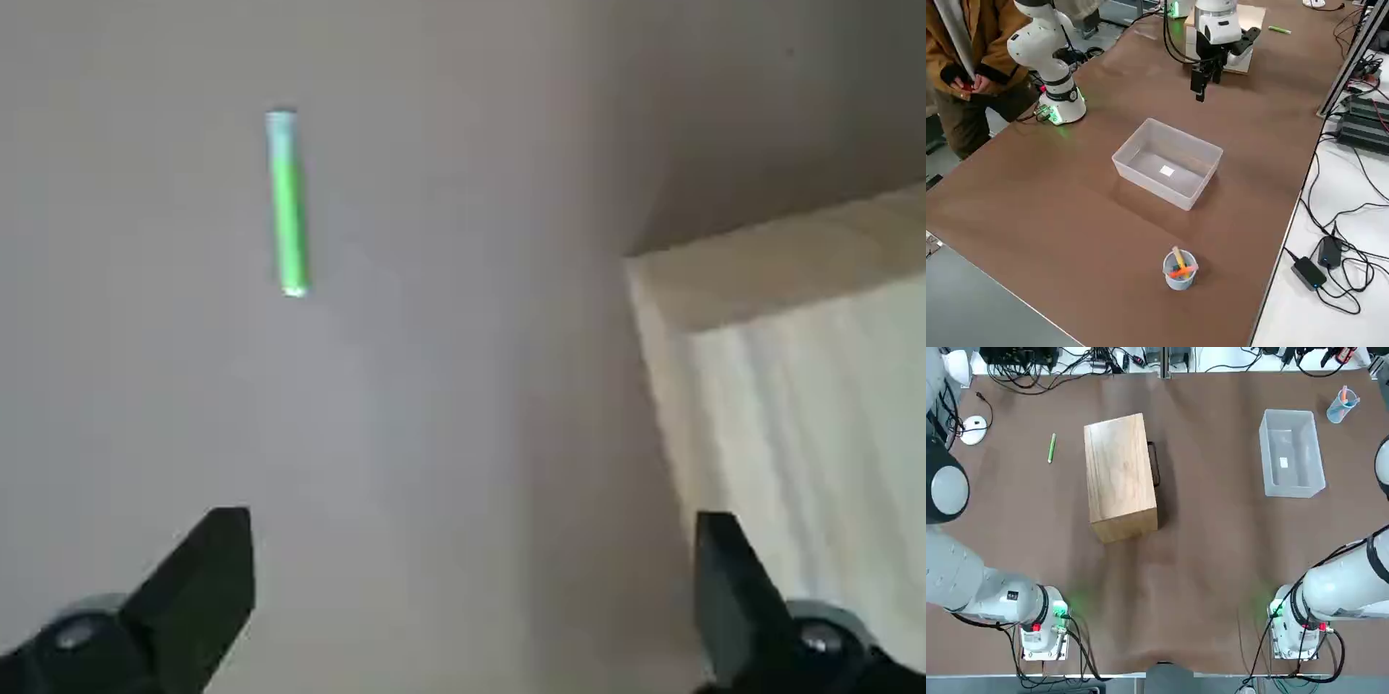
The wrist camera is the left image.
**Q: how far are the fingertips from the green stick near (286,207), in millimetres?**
approx. 432 mm

